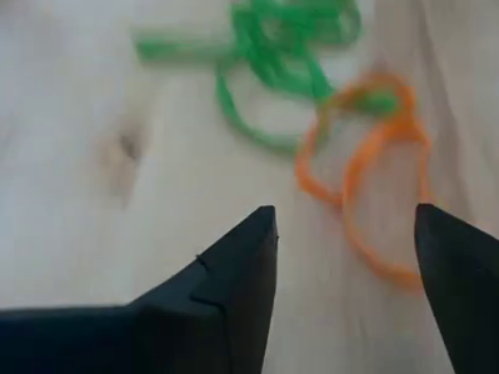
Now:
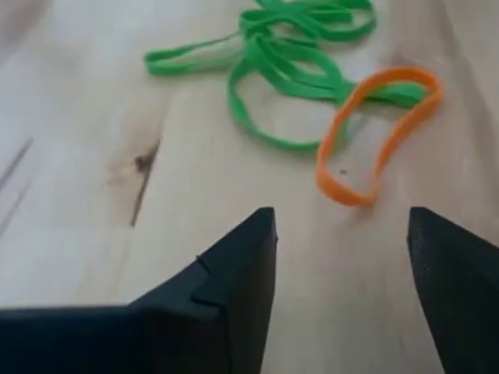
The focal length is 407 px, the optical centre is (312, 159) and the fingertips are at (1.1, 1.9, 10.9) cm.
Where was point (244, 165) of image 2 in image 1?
[230, 159]
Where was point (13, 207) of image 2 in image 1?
out of view
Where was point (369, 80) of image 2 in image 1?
[352, 88]
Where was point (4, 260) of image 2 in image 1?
out of view
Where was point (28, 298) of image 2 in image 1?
[17, 282]
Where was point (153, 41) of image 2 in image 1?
[145, 23]
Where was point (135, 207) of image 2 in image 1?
[126, 194]
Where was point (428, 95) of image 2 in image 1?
[403, 106]
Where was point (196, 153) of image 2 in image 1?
[185, 143]
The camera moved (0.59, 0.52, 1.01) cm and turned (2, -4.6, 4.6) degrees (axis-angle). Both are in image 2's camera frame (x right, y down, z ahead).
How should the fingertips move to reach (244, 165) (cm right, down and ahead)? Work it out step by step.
In image 1: (230, 159)
Lens distortion: small
Without the rotation = (230, 159) rotated by (-2, 4.6, -4.6) degrees = (264, 178)
Shift in x = 264 - 244 = 20 px
Pixels from centre = 264 - 312 = -48 px
Depth = (focal length × move right - pixels from centre × move ahead) / shift = (407 × 0.59 - (-48) × 1.01) / 20 = (240.13 - (-48.48)) / 20 = 288.61 / 20 = 14.4 cm
Right of the camera = (x - centre x) × depth / focal length = (244 - 312) × 14.4 / 407 = -2.4 cm
Down from the camera = (y - centre y) × depth / focal length = (165 - 159) × 14.4 / 407 = 0.2 cm
From the fingertips = (right, down, depth) - fingertips = (-2.4, 0.2, 14.4) - (1.1, 1.9, 10.9) = (-3.5, -1.7, 3.5) cm
Between the fingers? no
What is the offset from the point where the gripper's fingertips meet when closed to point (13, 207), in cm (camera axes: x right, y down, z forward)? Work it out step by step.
In image 1: out of view, so can't triangulate
Depth by eye ≈ 13.9 cm
Right of the camera ≈ -10.4 cm
Down from the camera ≈ 1.6 cm
From the fingertips = (right, down, depth) - fingertips = (-10.4, 1.6, 13.9) - (1.1, 1.9, 10.9) = (-11.5, -0.3, 3.0) cm
Between the fingers? no
